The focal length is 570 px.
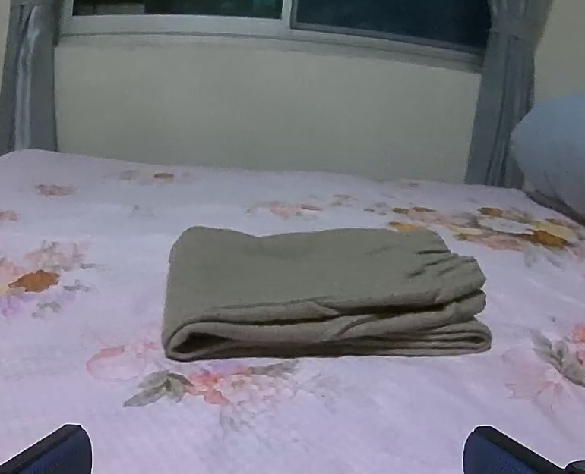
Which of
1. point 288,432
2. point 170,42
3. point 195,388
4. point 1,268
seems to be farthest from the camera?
point 170,42

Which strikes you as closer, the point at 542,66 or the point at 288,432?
the point at 288,432

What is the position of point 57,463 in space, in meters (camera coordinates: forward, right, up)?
(0.109, -0.051, -0.049)

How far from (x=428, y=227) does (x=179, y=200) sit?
17.42 inches

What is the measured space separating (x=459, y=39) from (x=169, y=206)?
1.53m

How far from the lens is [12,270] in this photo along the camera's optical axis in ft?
1.97

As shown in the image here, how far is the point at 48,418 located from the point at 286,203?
0.75m

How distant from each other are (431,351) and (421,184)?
41.12 inches

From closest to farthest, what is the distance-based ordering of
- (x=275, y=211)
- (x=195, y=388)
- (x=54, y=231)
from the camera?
(x=195, y=388) < (x=54, y=231) < (x=275, y=211)

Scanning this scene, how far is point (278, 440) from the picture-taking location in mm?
320

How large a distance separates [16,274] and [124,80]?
1443mm

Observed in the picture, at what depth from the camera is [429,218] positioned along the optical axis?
3.352 feet

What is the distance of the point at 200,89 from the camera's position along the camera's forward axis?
190.4 cm

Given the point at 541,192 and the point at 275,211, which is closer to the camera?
the point at 275,211

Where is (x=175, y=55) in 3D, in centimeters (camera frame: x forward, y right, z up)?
(188.3, -40.2, 63.8)

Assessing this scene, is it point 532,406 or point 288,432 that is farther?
point 532,406

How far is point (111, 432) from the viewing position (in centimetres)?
31.0

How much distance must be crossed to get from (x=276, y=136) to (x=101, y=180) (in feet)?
2.84

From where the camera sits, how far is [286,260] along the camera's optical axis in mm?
553

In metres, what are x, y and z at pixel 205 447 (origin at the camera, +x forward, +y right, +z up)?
(0.306, -0.050, -0.119)

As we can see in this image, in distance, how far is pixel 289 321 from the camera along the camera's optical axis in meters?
0.44

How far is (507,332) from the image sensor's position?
1.723 ft

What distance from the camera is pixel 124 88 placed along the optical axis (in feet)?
6.16
